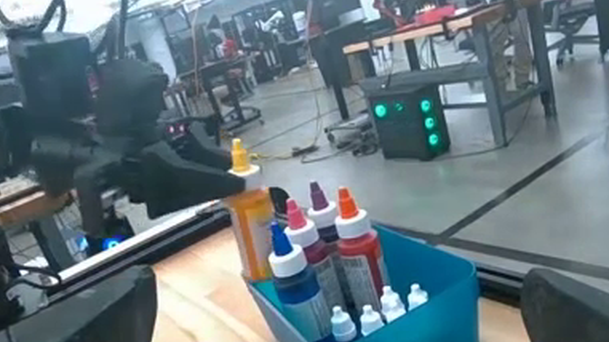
1. In a straight line, how far is the red bottle near (360, 248) from the fingertips (cm)? Number only.
27.9
